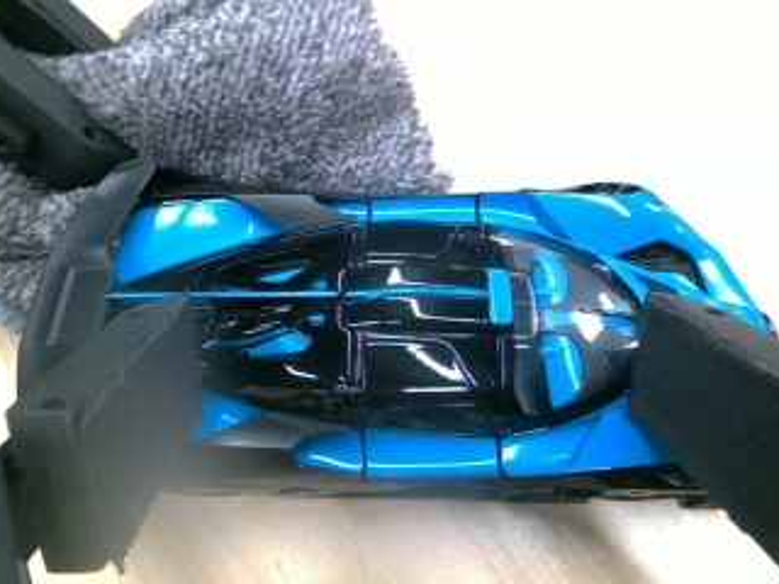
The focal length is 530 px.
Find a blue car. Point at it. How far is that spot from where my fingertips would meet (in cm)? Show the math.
Where the fingertips would meet: at (408, 322), depth ≈ 11.2 cm
Blue car: at (415, 322), depth ≈ 9.6 cm
Forward = object depth - fingertip depth = 9.6 - 11.2 = -1.6 cm
Right of the fingertips ≈ 0.0 cm
Down from the fingertips ≈ -0.1 cm
Distance = sqrt(forward^2 + right^2 + down^2) = sqrt((-1.6)^2 + 0.0^2 + (-0.1)^2) = 1.6 cm
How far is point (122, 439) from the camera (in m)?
0.065
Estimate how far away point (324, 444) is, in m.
0.096
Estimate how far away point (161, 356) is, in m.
0.074
